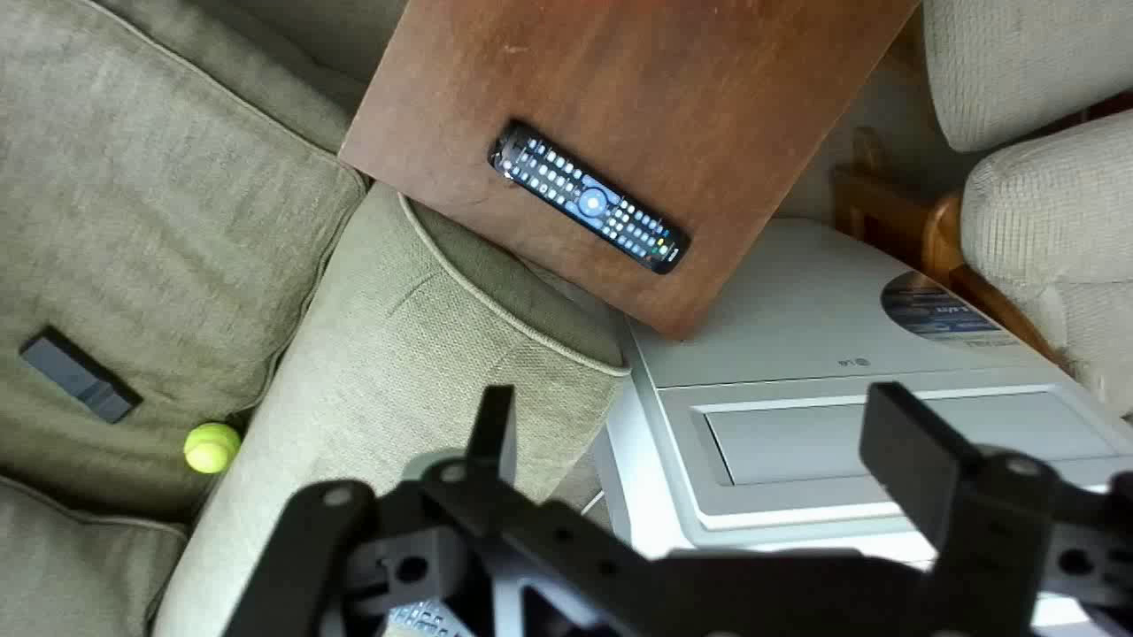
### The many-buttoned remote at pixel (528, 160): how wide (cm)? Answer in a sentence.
Measured across, the many-buttoned remote at pixel (528, 160) comes to 4.6 cm.

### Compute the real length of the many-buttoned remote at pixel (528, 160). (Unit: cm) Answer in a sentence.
The estimated length of the many-buttoned remote at pixel (528, 160) is 21.0 cm.

